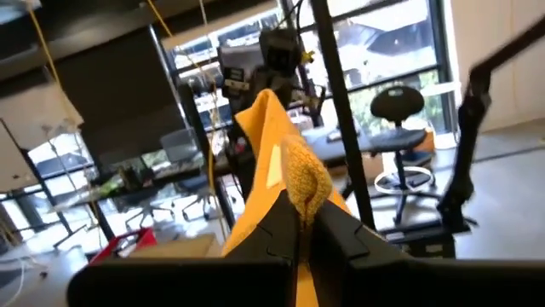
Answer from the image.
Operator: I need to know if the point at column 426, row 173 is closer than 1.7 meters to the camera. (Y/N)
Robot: N
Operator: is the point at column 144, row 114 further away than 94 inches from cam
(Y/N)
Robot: Y
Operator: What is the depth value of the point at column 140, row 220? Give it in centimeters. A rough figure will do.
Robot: approximately 305 centimeters
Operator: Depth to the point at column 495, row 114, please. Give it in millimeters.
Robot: approximately 2681 millimeters
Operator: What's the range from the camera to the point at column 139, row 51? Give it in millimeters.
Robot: approximately 2861 millimeters
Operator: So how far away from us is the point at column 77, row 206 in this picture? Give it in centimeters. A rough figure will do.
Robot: approximately 216 centimeters
